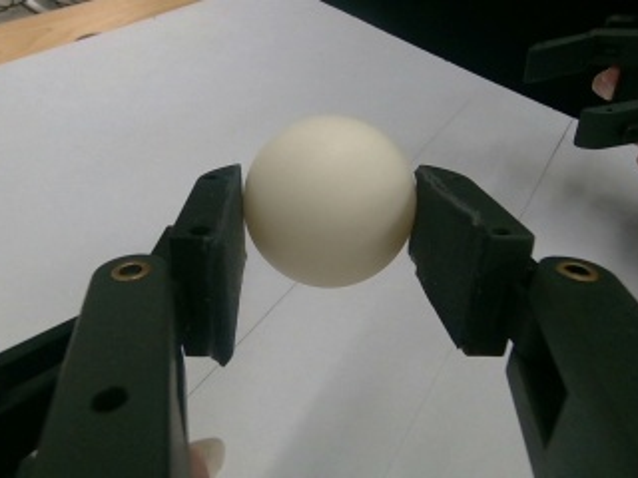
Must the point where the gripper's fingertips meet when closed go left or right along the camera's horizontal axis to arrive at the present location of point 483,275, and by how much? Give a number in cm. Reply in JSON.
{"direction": "right", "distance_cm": 2.8}

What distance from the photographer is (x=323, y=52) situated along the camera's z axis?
0.45 metres

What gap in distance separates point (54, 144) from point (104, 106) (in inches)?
2.16

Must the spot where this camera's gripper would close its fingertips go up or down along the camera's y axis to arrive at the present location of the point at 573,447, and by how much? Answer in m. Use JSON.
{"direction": "down", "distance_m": 0.031}

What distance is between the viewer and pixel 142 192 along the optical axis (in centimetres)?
27.2

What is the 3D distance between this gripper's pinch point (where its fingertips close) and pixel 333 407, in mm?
131

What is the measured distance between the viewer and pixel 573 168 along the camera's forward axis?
0.40 m

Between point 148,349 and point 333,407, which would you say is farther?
point 333,407

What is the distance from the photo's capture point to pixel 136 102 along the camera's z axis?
13.07 inches

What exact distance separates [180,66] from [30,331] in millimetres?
269

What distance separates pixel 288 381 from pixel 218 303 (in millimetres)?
142

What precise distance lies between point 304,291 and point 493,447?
0.12m

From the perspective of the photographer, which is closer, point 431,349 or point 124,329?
point 124,329

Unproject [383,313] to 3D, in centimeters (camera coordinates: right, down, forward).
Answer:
(3.7, 4.3, 25.0)

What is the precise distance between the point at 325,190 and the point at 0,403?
0.202ft

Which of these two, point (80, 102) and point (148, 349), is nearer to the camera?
point (148, 349)

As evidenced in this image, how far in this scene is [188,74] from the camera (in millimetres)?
374

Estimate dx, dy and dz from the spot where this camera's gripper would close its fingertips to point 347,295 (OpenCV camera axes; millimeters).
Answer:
(16, 38, 145)

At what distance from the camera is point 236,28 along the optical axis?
45.0 centimetres

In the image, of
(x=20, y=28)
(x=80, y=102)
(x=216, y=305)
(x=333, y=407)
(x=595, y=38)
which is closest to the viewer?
(x=216, y=305)

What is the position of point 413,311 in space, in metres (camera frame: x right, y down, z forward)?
(0.055, 0.043, 0.256)

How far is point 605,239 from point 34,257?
1.271 ft

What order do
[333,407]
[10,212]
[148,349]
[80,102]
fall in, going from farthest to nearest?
1. [80,102]
2. [10,212]
3. [333,407]
4. [148,349]

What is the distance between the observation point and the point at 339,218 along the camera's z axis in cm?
8.4

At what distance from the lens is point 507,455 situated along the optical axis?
210 mm

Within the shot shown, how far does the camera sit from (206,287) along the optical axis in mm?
79

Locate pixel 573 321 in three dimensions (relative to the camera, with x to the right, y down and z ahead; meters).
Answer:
(0.036, 0.012, 0.062)
